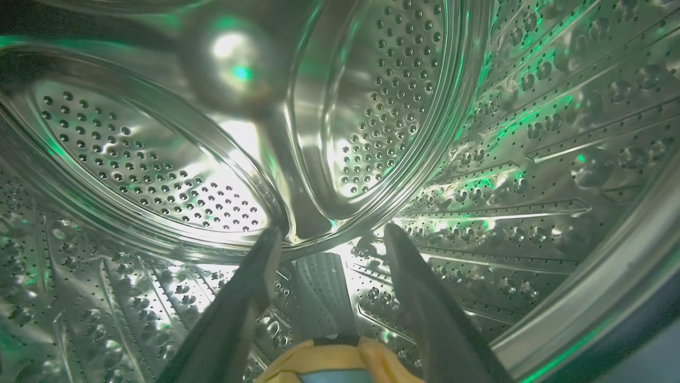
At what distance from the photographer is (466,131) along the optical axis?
0.26m

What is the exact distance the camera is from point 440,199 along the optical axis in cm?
27.0

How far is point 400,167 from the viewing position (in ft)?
0.99

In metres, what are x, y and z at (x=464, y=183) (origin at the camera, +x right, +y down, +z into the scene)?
(0.121, -0.001, 0.249)

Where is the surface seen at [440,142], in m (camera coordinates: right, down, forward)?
(0.109, -0.044, 0.275)

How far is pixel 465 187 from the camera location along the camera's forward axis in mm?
246

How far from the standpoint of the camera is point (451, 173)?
26.8cm

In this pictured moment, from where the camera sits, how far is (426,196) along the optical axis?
0.942 feet

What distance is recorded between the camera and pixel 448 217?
0.25 meters

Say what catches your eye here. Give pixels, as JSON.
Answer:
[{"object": "ribbed ridge", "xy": [324, 292]}, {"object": "steel drum", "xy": [532, 159]}]

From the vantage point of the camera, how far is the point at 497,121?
0.22 m
